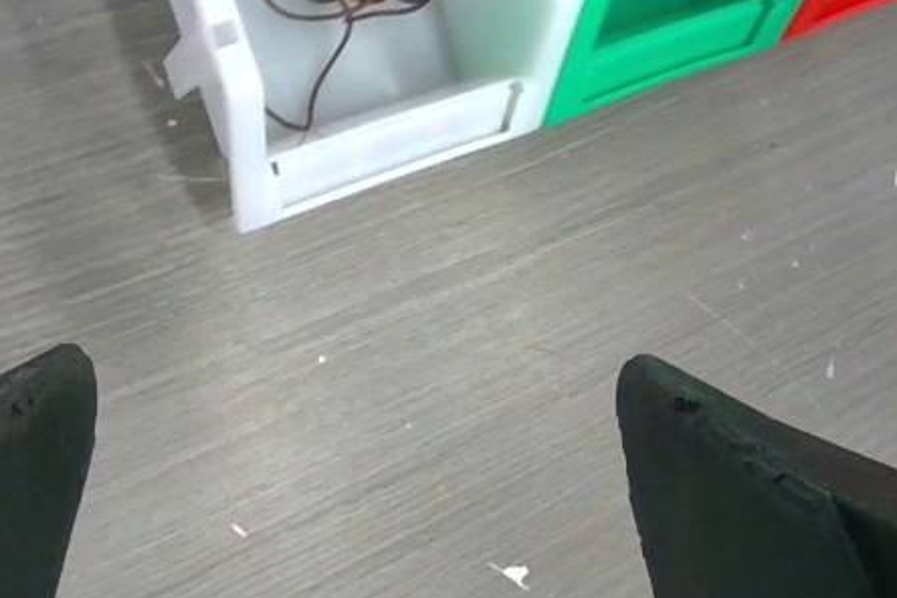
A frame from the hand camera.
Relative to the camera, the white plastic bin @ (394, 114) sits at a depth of 11.5 inches.
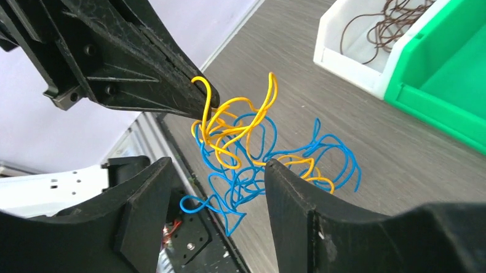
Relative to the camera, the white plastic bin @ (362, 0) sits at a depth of 14.2 inches.
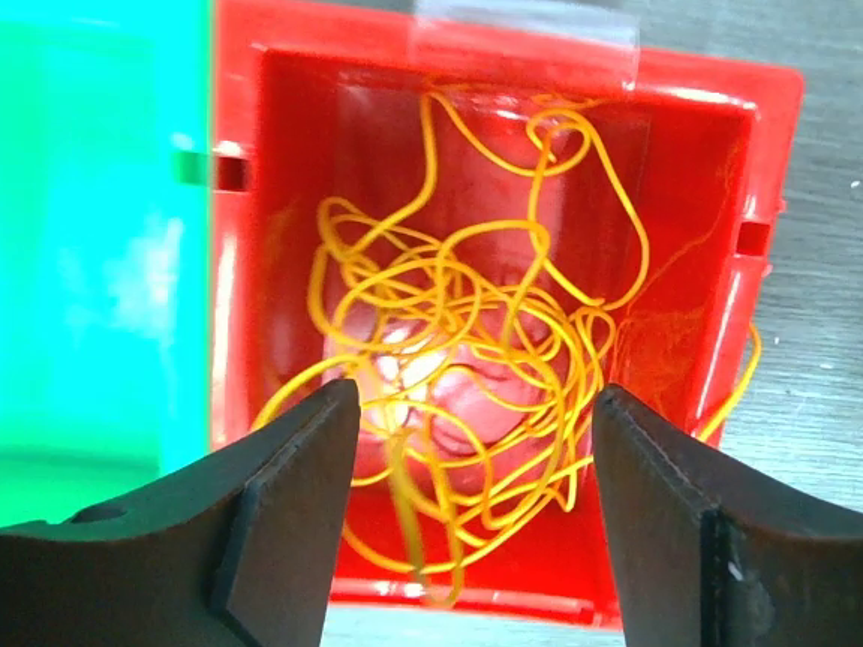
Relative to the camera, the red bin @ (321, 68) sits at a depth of 5.6 inches.
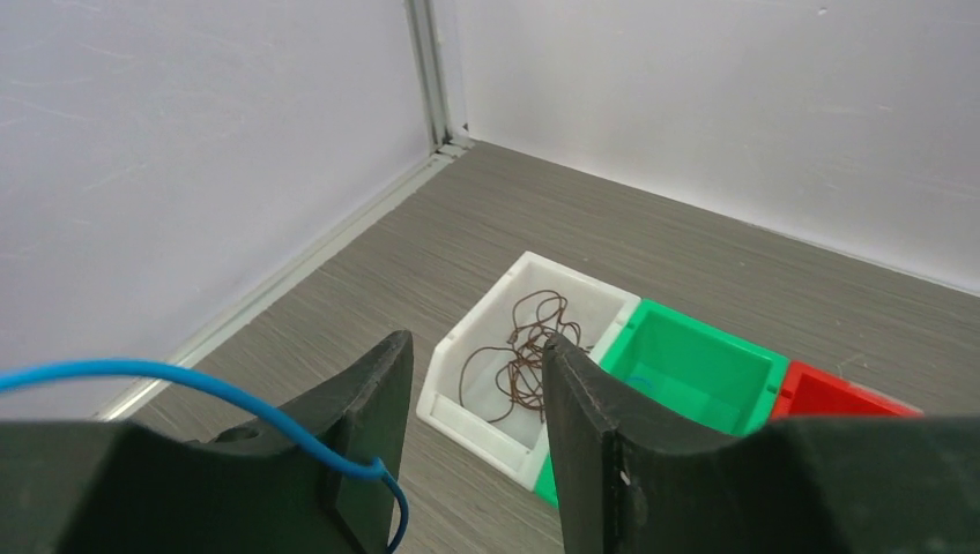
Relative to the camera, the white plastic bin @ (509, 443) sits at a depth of 15.4 inches.
